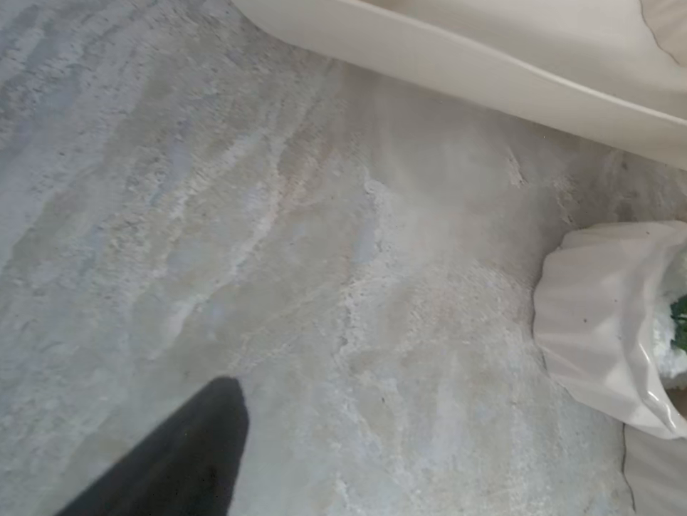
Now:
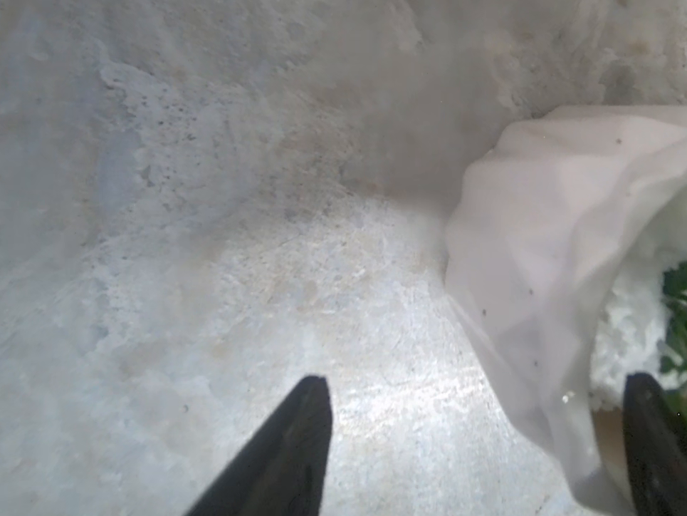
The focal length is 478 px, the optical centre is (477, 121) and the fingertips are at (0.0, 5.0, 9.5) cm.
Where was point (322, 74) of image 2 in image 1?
[471, 195]
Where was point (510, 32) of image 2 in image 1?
[567, 179]
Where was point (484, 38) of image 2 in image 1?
[554, 181]
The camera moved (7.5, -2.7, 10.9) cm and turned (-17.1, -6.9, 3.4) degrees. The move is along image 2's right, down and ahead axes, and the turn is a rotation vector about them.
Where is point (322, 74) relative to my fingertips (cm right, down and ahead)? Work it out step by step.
Match in image 1: (471, 195)
Lens distortion: small
With the camera's turn undone = (471, 195) rotated by (17.1, 6.9, -3.4) degrees = (529, 50)
Parallax in x = 529 - 322 = 207 px
Pixels from centre = 529 - 477 = 52 px
Depth = (focal length · move right - pixels from centre · move ahead) / parallax = (478 · 7.5 - 52 · 10.9) / 207 = (3585 - 566.8) / 207 = 3018.2 / 207 = 14.6 cm
Right of the camera = (x - centre x) · depth / focal length = (322 - 477) · 14.6 / 478 = -4.7 cm
Down from the camera = (y - centre y) · depth / focal length = (74 - 121) · 14.6 / 478 = -1.4 cm
From the fingertips = (right, down, depth) - fingertips = (-4.7, -1.4, 14.6) - (0.0, 5.0, 9.5) = (-4.7, -6.4, 5.1) cm
If I closed now, would that point be between the fingertips? no
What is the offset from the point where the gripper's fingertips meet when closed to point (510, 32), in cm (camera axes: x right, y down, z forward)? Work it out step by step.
Match in image 1: (567, 179)
Lens distortion: small
With the camera's turn undone = (567, 179) rotated by (17.1, 6.9, -3.4) degrees = (629, 27)
Parallax in x = 629 - 510 = 119 px
Pixels from centre = 629 - 477 = 152 px
Depth = (focal length · move right - pixels from centre · move ahead) / parallax = (478 · 7.5 - 152 · 10.9) / 119 = (3585 - 1656.8) / 119 = 1928.2 / 119 = 16.2 cm
Right of the camera ≈ 1.1 cm
Down from the camera ≈ -2.8 cm
From the fingertips = (right, down, depth) - fingertips = (1.1, -2.8, 16.2) - (0.0, 5.0, 9.5) = (1.1, -7.8, 6.7) cm
If I closed now, would that point be between the fingertips? no
